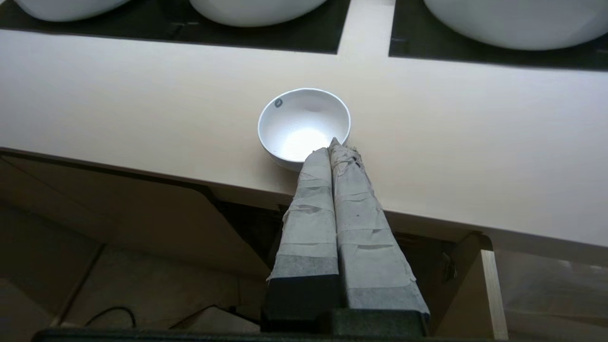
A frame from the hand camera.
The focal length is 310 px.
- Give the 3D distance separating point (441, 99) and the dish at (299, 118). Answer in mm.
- about 196mm
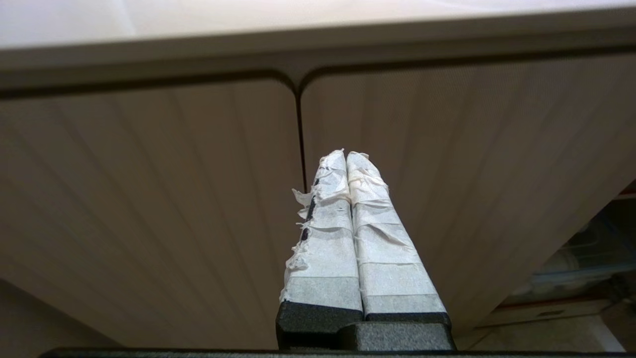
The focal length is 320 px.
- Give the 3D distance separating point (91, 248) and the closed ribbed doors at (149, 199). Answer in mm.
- about 120mm
